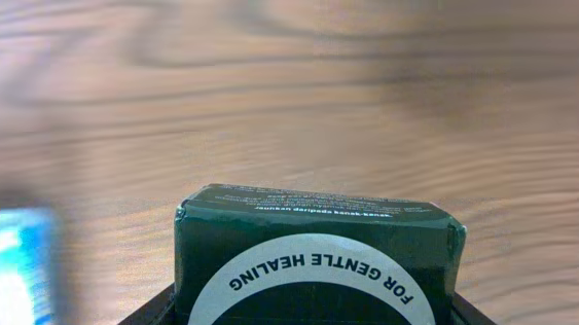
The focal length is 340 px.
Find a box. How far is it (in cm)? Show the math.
Position in the image: (317, 273)
Endpoints: (176, 277), (456, 277)
Size in pixels = 456 - 176 = 280 px
True size ≈ 6.1 cm
Depth = focal length × true size / size in pixels = 340 × 6.1 / 280 = 7.4 cm
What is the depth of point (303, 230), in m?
0.068
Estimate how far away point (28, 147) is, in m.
0.300
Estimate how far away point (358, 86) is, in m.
0.225
